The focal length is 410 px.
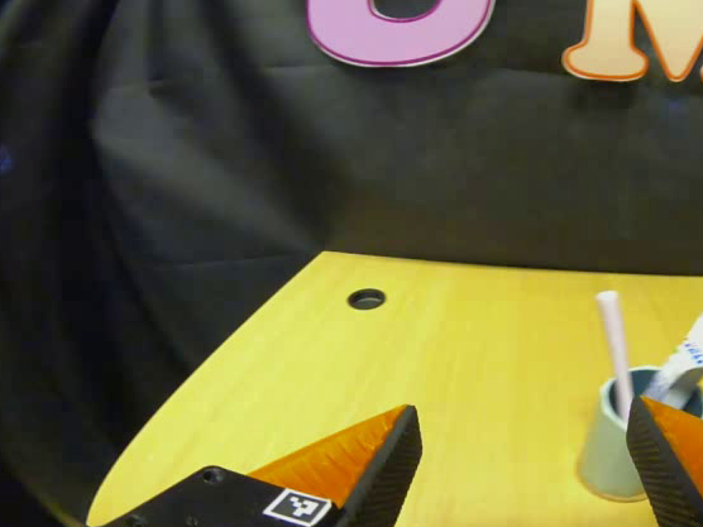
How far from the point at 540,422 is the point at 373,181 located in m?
0.43

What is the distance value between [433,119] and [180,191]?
18.34 inches

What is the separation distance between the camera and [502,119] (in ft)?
1.55

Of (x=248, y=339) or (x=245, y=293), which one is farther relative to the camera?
(x=245, y=293)

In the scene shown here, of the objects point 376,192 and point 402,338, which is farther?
point 376,192

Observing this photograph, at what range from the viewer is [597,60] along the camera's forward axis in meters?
0.38

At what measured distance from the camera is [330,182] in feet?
2.02

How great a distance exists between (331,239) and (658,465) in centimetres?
62.5

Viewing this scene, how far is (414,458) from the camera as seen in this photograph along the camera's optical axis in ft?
0.44

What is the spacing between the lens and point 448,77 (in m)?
0.47

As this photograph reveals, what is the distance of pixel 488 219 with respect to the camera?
0.56 m

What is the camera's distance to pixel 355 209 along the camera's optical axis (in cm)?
62.9

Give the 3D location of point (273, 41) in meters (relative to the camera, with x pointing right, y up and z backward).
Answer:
(-0.151, 0.352, -0.516)

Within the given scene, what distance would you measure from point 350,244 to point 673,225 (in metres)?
0.52

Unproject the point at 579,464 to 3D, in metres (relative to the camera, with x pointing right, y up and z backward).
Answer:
(0.167, -0.199, -0.262)

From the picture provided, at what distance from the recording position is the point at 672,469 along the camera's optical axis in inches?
2.81

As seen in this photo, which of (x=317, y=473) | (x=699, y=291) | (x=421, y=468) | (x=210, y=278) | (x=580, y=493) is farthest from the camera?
(x=210, y=278)

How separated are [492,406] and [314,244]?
0.44m

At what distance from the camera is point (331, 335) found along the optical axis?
1.618ft

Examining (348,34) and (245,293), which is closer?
(348,34)

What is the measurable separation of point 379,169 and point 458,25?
25.3cm

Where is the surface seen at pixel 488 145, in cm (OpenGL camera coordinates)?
(17.7, 18.1, -49.9)

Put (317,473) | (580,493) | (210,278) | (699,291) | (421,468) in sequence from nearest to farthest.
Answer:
(317,473) → (580,493) → (421,468) → (699,291) → (210,278)
